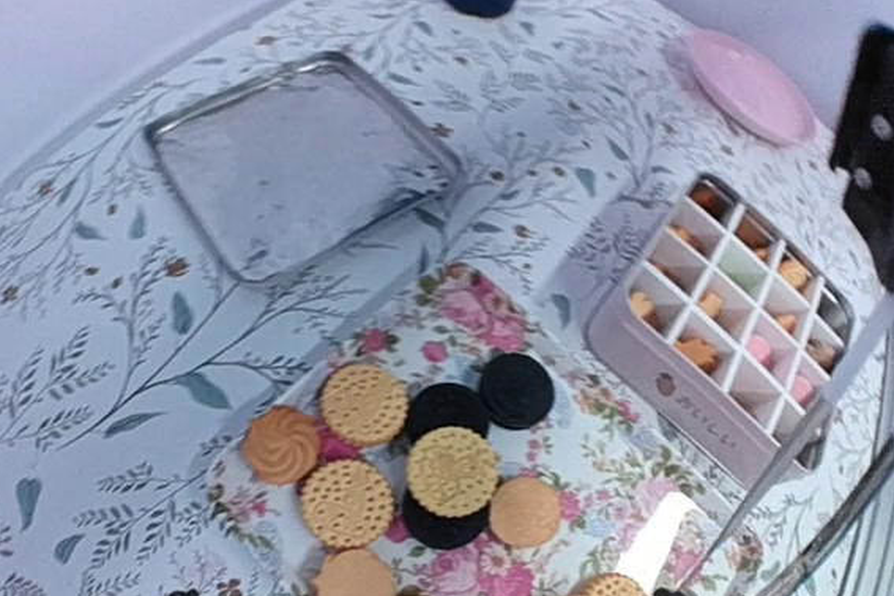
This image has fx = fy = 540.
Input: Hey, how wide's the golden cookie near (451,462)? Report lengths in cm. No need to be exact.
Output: 5 cm
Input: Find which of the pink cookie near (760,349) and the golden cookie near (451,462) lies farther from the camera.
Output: the pink cookie
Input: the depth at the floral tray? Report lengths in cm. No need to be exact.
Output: 33 cm
